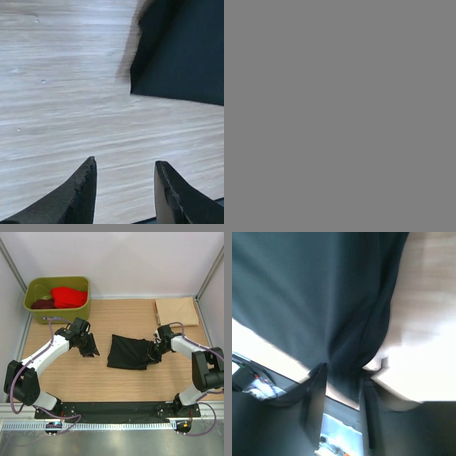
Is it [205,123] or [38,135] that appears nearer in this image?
[38,135]

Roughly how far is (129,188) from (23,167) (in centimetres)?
11.8

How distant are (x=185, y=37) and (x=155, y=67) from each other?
0.03 m

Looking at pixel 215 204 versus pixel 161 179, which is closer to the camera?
pixel 215 204

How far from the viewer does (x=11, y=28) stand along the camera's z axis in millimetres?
202

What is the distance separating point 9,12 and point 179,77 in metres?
0.14

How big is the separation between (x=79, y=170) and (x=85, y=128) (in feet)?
0.45

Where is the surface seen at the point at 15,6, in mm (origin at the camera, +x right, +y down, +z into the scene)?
(-57, -62, 196)

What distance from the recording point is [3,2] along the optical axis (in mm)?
193

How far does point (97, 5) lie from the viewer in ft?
0.70

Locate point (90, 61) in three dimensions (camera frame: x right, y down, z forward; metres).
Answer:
(-0.015, -0.037, 0.235)

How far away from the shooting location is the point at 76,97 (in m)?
0.25

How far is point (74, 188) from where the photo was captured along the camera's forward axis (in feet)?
0.34

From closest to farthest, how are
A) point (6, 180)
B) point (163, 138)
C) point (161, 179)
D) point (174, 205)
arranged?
point (174, 205) → point (161, 179) → point (6, 180) → point (163, 138)

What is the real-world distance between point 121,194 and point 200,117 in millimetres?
114

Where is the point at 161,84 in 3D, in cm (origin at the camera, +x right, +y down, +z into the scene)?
(4.2, -2.3, 26.7)

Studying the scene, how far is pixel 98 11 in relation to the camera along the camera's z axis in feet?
0.71

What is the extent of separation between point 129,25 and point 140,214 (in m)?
0.22

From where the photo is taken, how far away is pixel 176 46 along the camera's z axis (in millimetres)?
250

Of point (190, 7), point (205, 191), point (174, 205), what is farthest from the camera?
point (205, 191)

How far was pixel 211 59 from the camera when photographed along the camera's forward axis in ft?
0.90

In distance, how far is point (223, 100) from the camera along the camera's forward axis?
308mm

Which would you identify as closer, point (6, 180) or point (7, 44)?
point (7, 44)
